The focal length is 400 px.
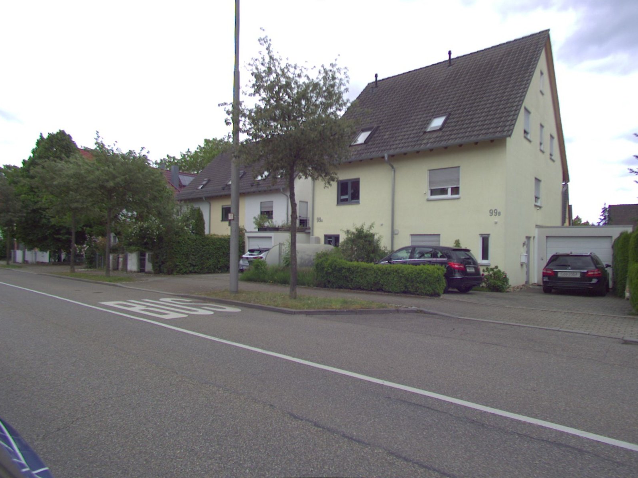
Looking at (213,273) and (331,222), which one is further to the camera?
(213,273)

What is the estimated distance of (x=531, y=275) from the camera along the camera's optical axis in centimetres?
1803

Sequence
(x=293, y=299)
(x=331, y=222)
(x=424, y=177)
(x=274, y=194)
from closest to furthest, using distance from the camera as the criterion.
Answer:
(x=293, y=299)
(x=424, y=177)
(x=331, y=222)
(x=274, y=194)

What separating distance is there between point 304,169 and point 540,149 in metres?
13.6

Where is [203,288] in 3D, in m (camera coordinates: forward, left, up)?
(15.96, 4.58, -1.95)

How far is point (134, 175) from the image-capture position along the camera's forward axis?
1871 centimetres

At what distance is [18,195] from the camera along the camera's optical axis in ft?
117

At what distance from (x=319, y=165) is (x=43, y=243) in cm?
3452

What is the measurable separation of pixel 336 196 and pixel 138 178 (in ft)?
31.1

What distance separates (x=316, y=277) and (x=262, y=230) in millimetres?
11125

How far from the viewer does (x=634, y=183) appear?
122 feet

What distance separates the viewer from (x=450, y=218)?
16.3 meters

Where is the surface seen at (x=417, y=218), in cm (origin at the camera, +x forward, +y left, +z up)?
(1728, -431, 87)

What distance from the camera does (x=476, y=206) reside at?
51.3 ft

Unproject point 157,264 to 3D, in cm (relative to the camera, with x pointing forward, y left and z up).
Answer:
(2169, 874, -134)

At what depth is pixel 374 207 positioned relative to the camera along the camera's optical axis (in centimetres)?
1873

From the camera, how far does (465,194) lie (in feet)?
52.2

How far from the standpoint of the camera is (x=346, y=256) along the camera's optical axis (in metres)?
15.3

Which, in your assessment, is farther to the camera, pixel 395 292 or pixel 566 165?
pixel 566 165

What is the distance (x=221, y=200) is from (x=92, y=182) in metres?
15.8

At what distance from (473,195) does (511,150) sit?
2216 millimetres

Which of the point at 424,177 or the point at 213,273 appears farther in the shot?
the point at 213,273

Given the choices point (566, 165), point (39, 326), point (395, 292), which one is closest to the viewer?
point (39, 326)
